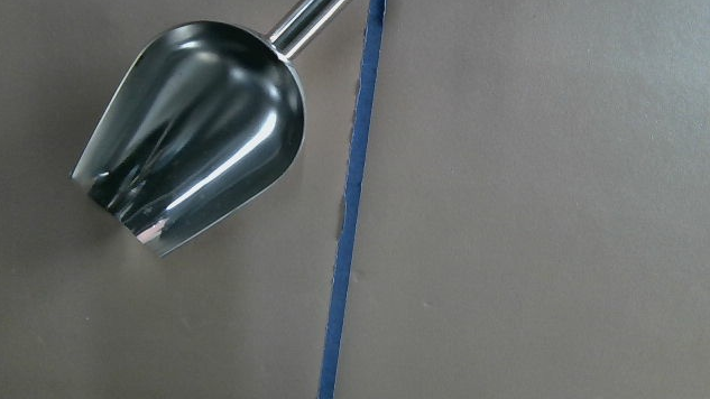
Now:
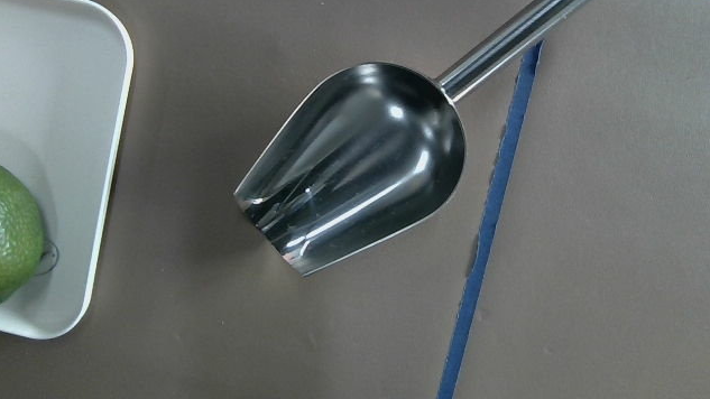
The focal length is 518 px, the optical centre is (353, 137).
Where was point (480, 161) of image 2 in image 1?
[338, 120]
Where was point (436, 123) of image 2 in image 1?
[279, 81]
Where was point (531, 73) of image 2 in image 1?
[378, 24]
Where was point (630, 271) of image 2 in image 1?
[499, 216]
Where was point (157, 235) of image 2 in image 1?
[2, 233]
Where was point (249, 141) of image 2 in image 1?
[91, 122]
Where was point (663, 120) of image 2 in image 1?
[514, 61]
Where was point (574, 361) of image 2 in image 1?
[454, 311]
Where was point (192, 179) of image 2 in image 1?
[33, 169]
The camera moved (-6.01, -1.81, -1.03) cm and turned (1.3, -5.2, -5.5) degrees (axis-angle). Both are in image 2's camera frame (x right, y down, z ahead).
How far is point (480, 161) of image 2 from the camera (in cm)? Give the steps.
In image 1: (338, 120)
Lens distortion: small
Without the rotation = (338, 120) rotated by (-1.3, 5.2, 5.5) degrees = (386, 133)
Disparity in x = 386 - 480 = -94 px
Pixels from centre = 386 - 353 = 33 px
Depth = (focal length × move right - pixels from centre × move ahead) / disparity = (518 × (-6.01) - 33 × (-1.03)) / (-94) = (-3113.18 - (-33.99)) / (-94) = -3079.19 / (-94) = 32.8 cm
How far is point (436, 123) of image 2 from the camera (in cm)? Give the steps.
In image 1: (279, 81)
Lens distortion: small
Without the rotation = (279, 81) rotated by (-1.3, 5.2, 5.5) degrees = (332, 89)
Disparity in x = 332 - 436 = -104 px
Pixels from centre = 332 - 353 = -21 px
Depth = (focal length × move right - pixels from centre × move ahead) / disparity = (518 × (-6.01) - (-21) × (-1.03)) / (-104) = (-3113.18 - 21.63) / (-104) = -3134.81 / (-104) = 30.1 cm
